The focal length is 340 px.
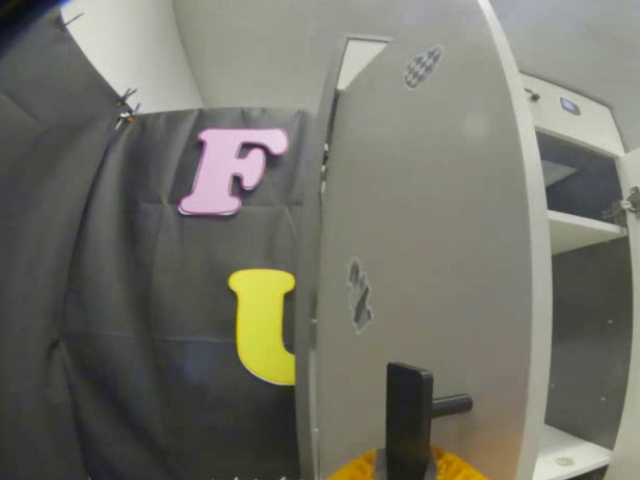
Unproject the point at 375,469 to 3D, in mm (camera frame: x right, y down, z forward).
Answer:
(16, 98, 97)

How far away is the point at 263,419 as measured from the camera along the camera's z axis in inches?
20.45

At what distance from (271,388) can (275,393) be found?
0.044 ft

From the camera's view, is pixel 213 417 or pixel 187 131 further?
pixel 187 131

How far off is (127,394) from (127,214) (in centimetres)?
39.0

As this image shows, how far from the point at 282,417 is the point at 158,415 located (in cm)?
25.1

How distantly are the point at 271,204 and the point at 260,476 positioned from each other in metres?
0.601

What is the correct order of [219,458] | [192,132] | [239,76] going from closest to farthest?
[219,458], [192,132], [239,76]

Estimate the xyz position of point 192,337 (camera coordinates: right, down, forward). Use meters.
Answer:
(-0.237, 0.184, 0.544)

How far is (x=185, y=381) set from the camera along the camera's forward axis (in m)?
0.522

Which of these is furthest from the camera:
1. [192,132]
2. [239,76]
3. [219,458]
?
[239,76]

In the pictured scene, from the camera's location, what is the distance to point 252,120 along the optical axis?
66.8 centimetres

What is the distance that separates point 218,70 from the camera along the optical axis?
173.6cm

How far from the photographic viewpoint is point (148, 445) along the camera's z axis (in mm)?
479

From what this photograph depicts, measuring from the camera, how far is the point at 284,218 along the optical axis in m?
0.621

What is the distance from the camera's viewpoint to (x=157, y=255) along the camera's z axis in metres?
0.575

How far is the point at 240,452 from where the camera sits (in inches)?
19.50

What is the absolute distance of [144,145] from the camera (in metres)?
0.632

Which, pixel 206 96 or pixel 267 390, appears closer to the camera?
pixel 267 390

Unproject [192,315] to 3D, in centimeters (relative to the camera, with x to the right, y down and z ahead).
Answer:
(-23.5, 14.1, 55.5)

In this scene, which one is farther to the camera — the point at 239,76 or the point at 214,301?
the point at 239,76

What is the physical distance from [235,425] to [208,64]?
2.120 meters

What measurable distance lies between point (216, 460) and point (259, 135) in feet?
2.386
